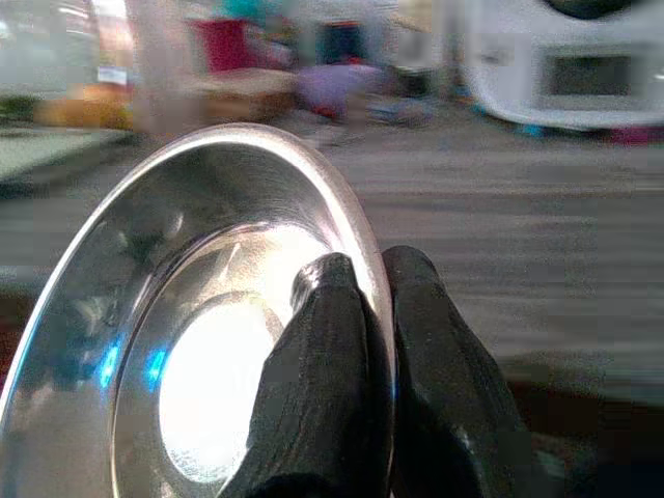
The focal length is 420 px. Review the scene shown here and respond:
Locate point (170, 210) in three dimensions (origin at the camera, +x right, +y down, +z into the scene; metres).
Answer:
(-0.056, -0.012, 0.146)

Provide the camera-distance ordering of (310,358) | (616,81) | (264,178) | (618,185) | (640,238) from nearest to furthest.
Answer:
(310,358) → (264,178) → (640,238) → (618,185) → (616,81)

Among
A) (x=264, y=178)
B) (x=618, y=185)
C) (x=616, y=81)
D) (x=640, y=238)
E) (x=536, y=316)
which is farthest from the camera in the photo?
(x=616, y=81)

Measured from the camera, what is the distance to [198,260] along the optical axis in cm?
15.3

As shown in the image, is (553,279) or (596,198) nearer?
(553,279)

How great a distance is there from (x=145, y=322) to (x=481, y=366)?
13.1cm

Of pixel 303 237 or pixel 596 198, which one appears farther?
pixel 596 198

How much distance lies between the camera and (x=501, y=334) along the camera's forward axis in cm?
18.6

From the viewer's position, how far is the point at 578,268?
0.22m

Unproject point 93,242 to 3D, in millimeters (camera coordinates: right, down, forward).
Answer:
(-83, -1, 146)

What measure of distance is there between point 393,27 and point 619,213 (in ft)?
1.79

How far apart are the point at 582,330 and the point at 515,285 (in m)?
0.04

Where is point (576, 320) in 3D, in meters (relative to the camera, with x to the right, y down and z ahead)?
(0.112, 0.035, 0.190)

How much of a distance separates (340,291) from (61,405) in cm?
12.4

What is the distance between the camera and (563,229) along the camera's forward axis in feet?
0.86

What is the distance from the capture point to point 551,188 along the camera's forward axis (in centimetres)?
32.7

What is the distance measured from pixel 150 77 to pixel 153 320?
1.483 feet

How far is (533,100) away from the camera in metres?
0.46

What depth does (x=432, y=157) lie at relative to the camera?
1.375ft

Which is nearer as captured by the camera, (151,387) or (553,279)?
(151,387)

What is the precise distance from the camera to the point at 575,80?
0.45 metres

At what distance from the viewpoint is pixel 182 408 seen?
13.9cm

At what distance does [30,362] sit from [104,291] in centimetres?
3.2
